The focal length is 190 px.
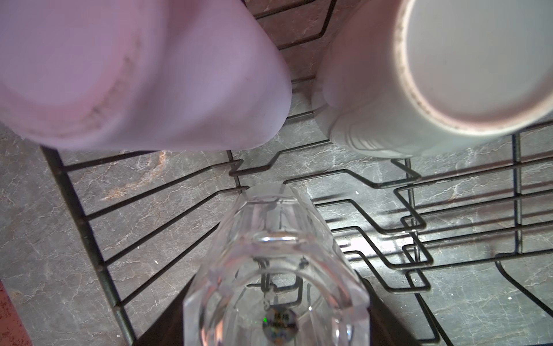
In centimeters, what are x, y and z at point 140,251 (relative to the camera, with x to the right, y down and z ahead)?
(-16.4, 9.2, 23.9)

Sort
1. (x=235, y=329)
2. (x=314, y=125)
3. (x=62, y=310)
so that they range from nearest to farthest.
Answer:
1. (x=235, y=329)
2. (x=314, y=125)
3. (x=62, y=310)

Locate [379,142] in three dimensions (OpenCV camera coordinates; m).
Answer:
(0.047, -0.012, 0.087)

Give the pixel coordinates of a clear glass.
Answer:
[276, 270]

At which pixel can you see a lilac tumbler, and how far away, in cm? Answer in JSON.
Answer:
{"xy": [149, 74], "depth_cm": 4.0}

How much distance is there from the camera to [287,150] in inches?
7.54

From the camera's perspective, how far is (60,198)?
0.781 ft

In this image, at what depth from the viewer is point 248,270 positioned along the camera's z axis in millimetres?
68

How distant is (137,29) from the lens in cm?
3.7

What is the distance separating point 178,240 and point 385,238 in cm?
22.9

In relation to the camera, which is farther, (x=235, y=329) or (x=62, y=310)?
(x=62, y=310)

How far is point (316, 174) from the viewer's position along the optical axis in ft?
0.636

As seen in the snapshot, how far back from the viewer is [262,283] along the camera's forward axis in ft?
0.251

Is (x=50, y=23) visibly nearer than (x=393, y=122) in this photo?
Yes

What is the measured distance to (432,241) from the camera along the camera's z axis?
0.641ft

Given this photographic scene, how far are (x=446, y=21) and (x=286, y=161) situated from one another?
14.9 cm

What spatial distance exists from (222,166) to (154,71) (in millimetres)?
166

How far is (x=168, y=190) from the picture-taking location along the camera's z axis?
217mm

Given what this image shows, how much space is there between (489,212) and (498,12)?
0.687 feet
